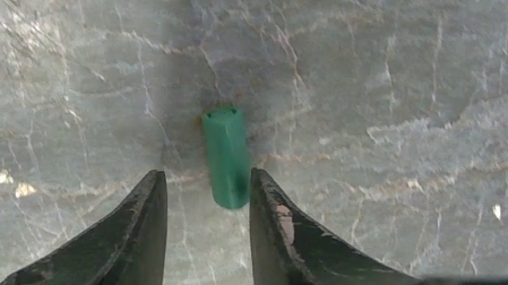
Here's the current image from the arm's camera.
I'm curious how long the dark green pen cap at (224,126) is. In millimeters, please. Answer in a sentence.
Physically, the dark green pen cap at (224,126) is about 33 mm in length.
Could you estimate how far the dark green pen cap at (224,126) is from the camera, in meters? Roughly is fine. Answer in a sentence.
The depth of the dark green pen cap at (224,126) is 0.14 m.
